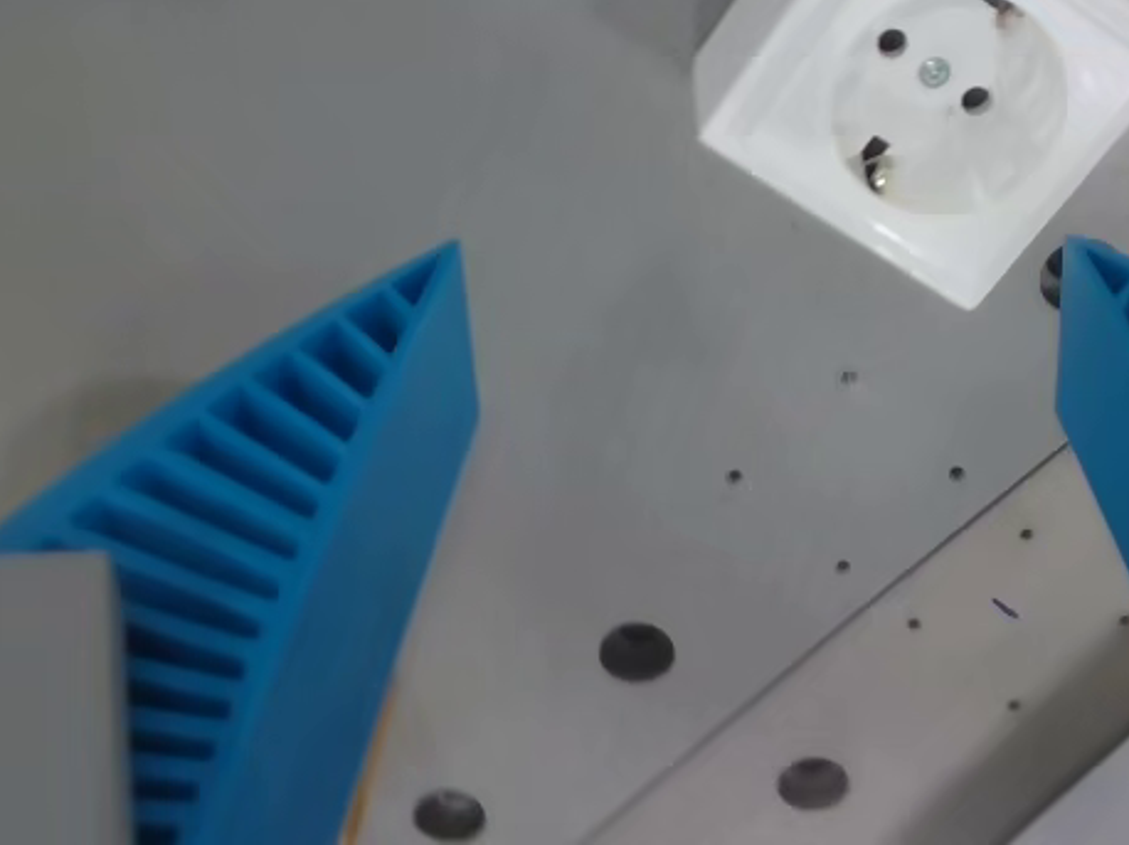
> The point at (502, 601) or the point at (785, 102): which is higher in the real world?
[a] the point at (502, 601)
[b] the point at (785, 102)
b
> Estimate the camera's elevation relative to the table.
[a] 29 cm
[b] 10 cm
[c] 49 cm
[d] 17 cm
a
